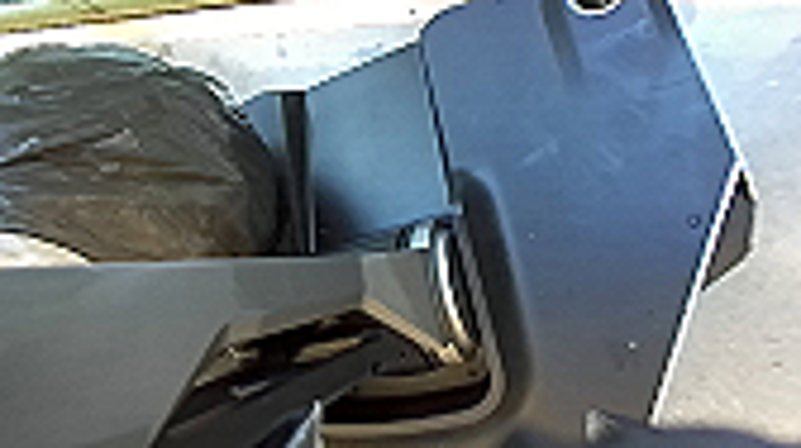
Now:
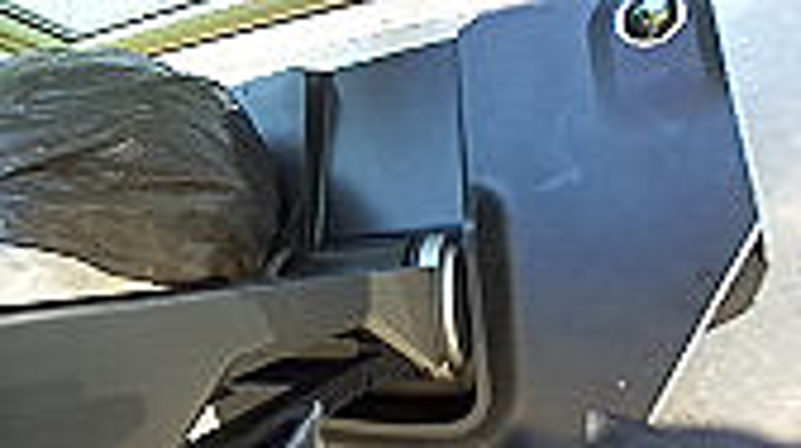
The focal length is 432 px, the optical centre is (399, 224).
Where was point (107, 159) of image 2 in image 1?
[102, 150]
